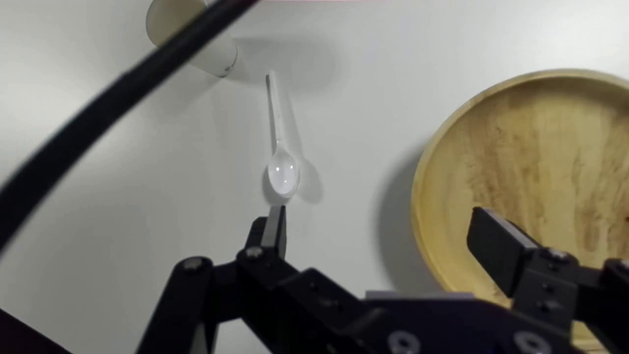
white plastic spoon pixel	(283, 173)
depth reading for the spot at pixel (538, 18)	0.39m
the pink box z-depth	Pink box not visible
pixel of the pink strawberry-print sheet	No pink strawberry-print sheet visible
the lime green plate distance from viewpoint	Not in the image
